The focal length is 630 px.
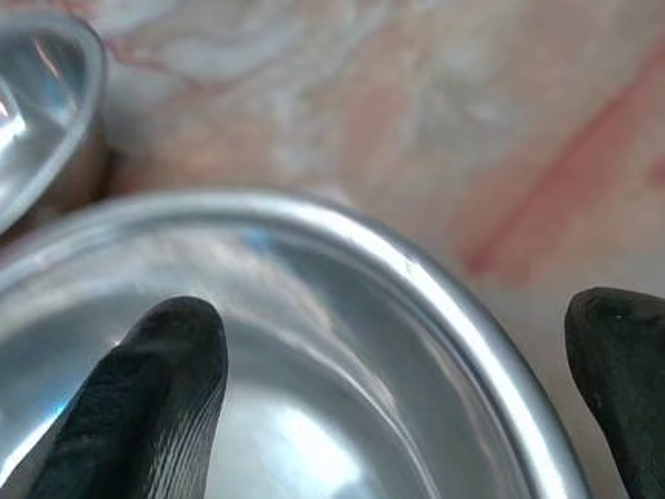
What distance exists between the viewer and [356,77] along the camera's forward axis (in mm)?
227

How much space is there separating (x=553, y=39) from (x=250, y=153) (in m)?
0.11

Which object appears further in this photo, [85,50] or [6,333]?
[85,50]

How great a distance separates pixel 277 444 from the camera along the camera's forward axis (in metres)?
0.15

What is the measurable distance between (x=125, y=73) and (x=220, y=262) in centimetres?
16.7

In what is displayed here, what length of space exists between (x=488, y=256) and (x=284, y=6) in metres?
0.16

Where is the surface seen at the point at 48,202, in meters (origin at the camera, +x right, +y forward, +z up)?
(-0.089, 0.194, 0.015)

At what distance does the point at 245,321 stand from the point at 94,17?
0.24 m

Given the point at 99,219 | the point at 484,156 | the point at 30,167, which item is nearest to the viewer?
the point at 99,219

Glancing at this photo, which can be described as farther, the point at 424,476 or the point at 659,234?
the point at 659,234

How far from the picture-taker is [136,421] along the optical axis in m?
0.06

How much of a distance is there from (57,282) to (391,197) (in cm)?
9.6

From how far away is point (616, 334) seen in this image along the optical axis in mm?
85

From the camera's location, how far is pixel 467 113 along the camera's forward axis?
0.657 ft

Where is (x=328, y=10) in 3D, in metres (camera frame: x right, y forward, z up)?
(-0.002, 0.257, 0.098)

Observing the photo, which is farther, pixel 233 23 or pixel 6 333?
pixel 233 23

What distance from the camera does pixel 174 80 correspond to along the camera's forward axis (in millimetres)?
262

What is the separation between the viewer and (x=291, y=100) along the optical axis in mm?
231

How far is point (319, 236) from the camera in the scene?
0.13m

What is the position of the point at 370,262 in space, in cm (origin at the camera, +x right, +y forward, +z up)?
(0.7, 12.3, -0.3)

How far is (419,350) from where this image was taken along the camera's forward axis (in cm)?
11.8

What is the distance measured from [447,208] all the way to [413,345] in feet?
0.23

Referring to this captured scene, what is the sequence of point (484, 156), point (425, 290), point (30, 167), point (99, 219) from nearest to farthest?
point (425, 290) → point (99, 219) → point (484, 156) → point (30, 167)
